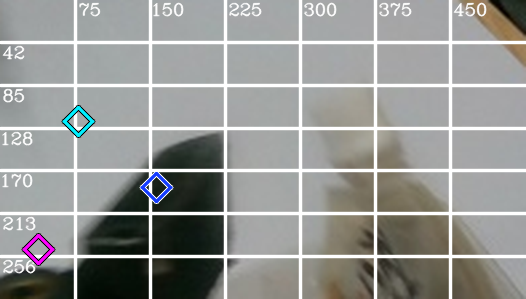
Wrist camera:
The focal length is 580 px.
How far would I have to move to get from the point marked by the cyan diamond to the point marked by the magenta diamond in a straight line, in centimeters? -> The point marked by the cyan diamond and the point marked by the magenta diamond are 8.7 cm apart.
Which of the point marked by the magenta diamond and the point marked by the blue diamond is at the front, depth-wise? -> Between the point marked by the magenta diamond and the point marked by the blue diamond, the lens is nearest to the point marked by the blue diamond.
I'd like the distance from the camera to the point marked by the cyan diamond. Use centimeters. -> The distance from the camera to the point marked by the cyan diamond is 36.4 cm.
